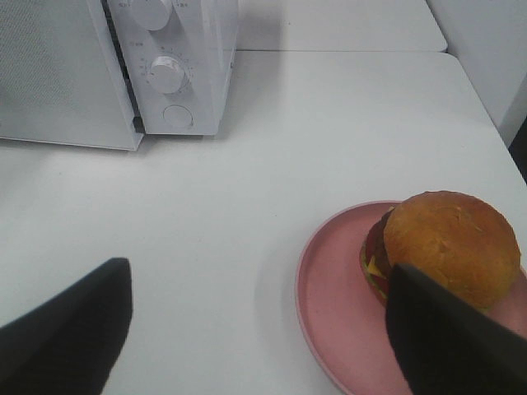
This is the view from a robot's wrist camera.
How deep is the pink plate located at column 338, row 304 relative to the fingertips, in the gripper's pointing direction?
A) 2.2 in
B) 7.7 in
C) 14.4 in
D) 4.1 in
B)

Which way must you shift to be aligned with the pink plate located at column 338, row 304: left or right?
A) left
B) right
B)

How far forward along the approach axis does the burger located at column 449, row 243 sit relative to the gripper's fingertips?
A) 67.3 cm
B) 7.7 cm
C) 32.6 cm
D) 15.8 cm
D)

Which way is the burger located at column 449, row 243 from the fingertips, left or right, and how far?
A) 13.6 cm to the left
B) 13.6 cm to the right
B)

